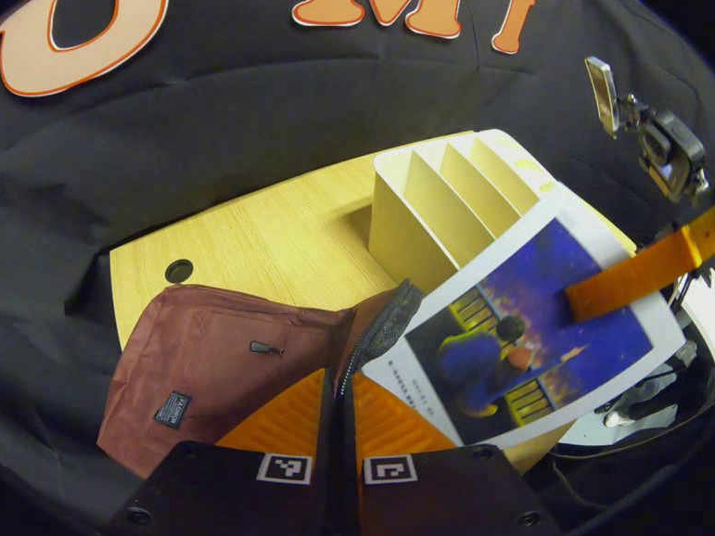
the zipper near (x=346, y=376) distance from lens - 5.2 in
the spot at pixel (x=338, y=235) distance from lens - 21.8 in
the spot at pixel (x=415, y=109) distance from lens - 23.8 in
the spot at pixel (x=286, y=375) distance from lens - 12.1 in
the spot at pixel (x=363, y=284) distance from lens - 19.4 in
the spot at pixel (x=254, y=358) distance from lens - 12.2 in
